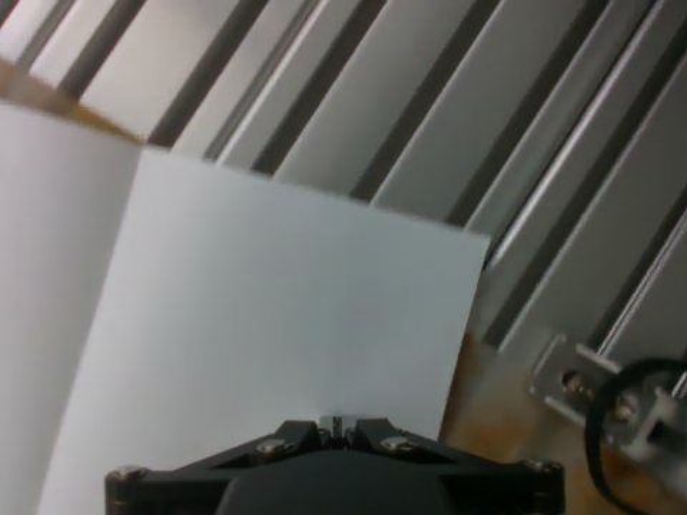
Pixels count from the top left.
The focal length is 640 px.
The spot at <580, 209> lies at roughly 0.277 meters from the camera.
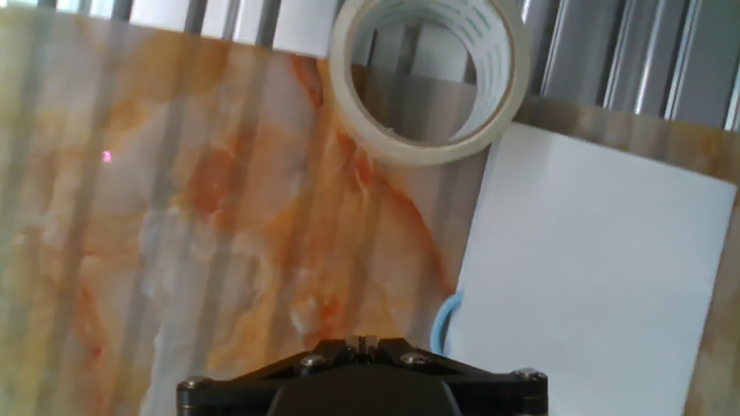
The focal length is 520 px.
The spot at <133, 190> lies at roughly 0.292 meters from the camera.
